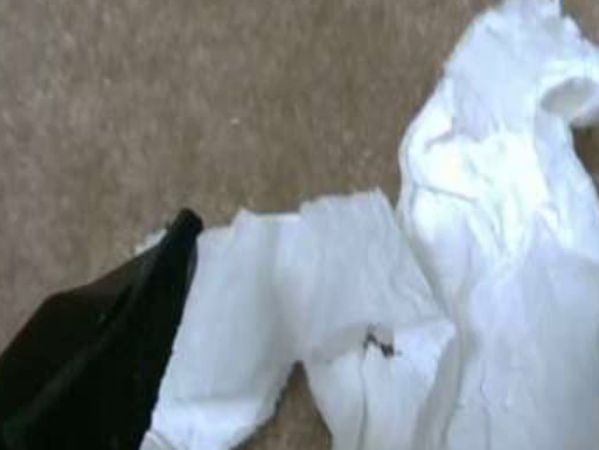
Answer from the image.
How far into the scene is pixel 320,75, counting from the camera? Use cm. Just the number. 19.5
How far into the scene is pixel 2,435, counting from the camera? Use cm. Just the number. 7.2
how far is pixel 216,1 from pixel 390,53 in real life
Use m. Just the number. 0.066
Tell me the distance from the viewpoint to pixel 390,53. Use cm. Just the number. 19.2
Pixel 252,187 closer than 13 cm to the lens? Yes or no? no
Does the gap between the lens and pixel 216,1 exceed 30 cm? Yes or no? no
